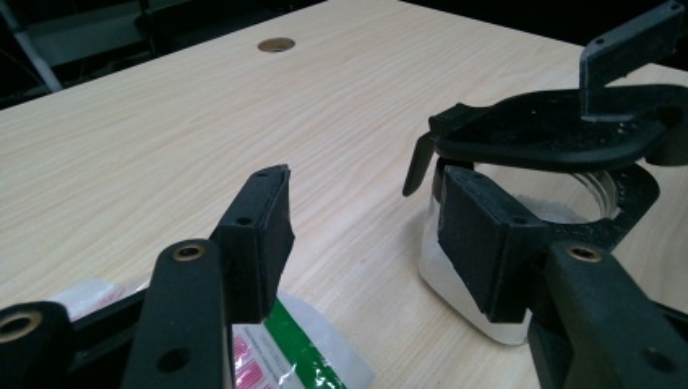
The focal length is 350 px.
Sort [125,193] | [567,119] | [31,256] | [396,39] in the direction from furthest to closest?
1. [396,39]
2. [125,193]
3. [31,256]
4. [567,119]

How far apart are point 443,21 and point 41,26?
56.90 inches

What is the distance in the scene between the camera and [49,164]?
0.968 ft

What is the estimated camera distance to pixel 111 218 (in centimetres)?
25.0

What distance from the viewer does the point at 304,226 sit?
0.240 meters

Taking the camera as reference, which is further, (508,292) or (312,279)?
(312,279)

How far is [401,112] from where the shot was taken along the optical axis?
0.338m

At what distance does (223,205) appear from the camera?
0.256 meters

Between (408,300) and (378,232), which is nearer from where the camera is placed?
(408,300)

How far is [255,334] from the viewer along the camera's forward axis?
0.145m

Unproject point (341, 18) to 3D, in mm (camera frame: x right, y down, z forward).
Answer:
(-3, -265, 527)

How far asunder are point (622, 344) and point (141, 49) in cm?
193.5

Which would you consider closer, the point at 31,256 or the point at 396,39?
the point at 31,256

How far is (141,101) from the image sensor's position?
36.7 cm

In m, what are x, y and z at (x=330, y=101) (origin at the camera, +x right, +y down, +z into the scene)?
(-0.014, -0.095, 0.356)

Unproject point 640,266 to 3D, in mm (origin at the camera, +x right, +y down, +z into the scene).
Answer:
(180, 44, 212)

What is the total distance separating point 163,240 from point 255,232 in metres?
0.190

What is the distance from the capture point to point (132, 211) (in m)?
0.254

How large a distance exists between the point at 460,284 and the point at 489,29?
1.417 feet

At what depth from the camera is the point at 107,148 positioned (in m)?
0.310

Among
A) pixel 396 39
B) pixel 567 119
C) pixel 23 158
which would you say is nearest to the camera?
pixel 567 119

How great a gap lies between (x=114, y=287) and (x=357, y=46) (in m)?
0.379

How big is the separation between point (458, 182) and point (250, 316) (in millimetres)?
57
